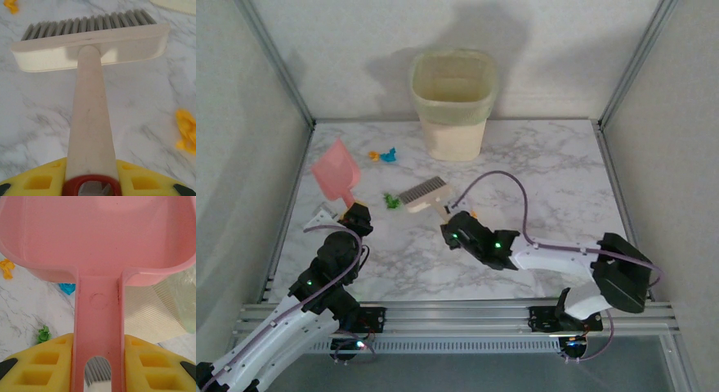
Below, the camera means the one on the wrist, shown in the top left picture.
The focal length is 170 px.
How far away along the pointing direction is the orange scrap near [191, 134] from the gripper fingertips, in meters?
About 0.085m
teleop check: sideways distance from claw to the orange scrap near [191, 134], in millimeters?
Right: 110mm
